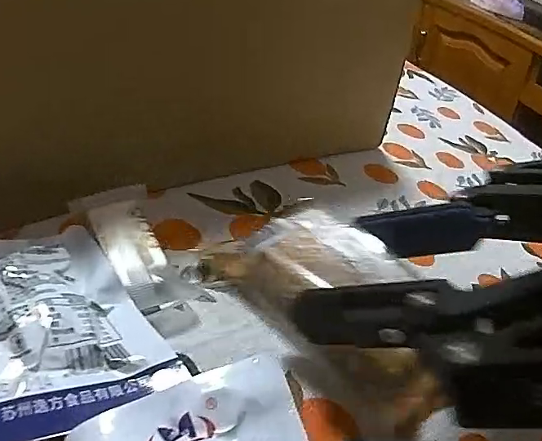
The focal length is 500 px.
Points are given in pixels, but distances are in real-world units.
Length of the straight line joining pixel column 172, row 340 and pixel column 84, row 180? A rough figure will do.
about 8 centimetres
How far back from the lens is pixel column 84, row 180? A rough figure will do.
about 20 centimetres
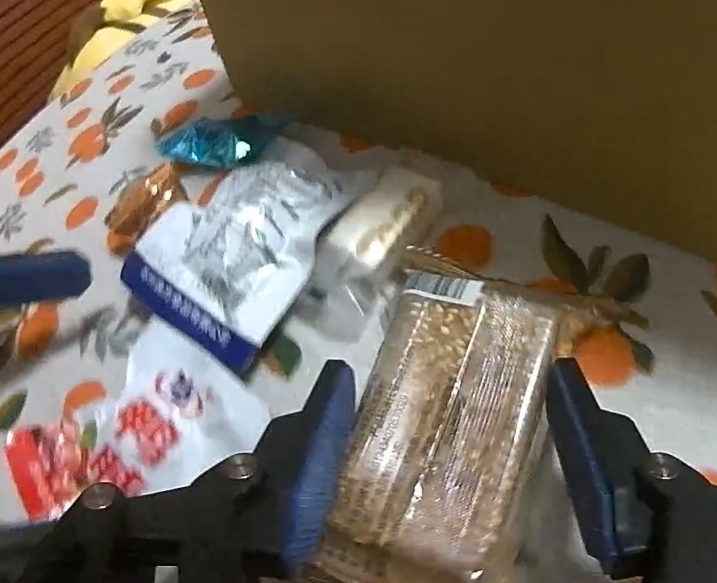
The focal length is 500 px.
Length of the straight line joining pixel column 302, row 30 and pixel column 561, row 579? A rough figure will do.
about 19 centimetres
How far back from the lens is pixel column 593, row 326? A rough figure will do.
about 14 centimetres
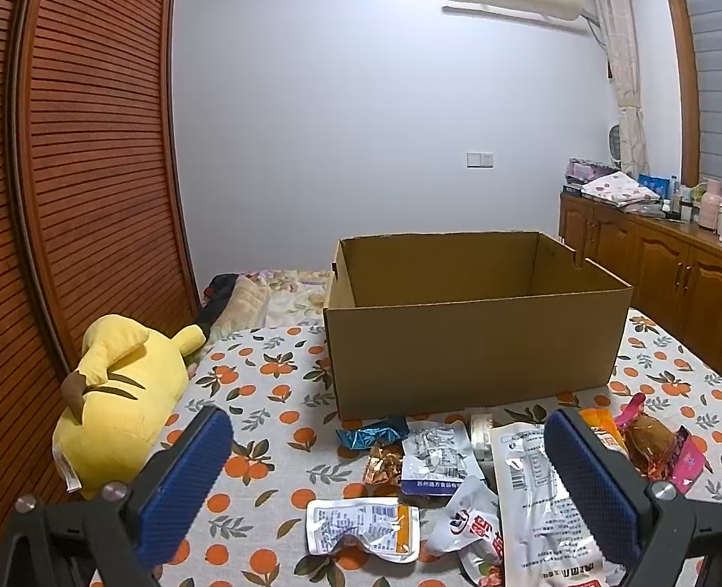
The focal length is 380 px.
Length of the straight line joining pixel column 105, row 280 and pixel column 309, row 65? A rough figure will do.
about 171 centimetres
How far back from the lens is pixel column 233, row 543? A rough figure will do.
about 22 centimetres
